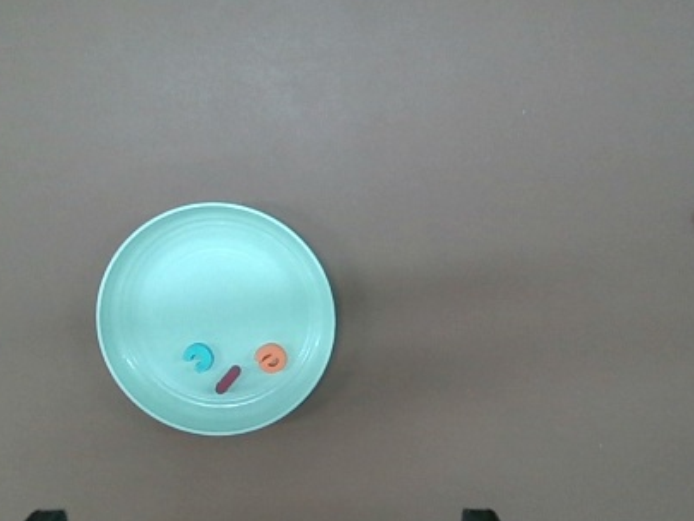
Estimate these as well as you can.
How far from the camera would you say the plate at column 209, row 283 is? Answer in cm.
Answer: 56.6 centimeters
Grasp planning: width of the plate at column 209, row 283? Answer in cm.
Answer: 19.7 centimeters
